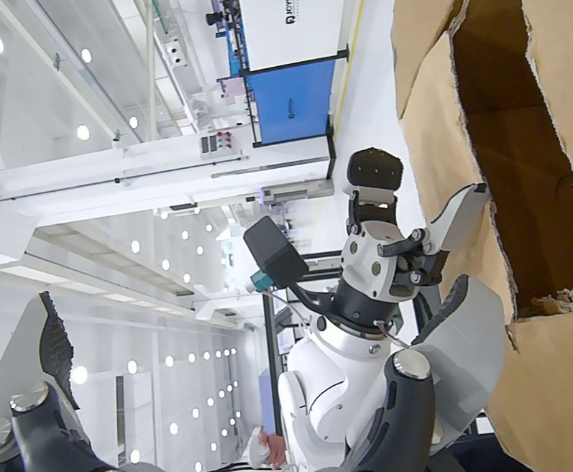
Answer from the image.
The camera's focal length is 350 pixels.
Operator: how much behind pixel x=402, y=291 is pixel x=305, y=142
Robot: About 16.6 feet further away.
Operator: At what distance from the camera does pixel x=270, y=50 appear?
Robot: About 11.9 feet from the camera.
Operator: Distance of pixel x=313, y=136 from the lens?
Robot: Pixel x=313, y=136 sits about 17.4 feet away.
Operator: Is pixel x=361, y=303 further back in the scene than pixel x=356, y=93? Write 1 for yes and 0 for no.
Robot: 0
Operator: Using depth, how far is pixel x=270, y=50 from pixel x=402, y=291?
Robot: About 12.6 feet.
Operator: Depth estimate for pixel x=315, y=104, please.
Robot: Maybe 15.0 feet.
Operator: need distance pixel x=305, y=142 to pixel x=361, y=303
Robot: approx 17.3 feet
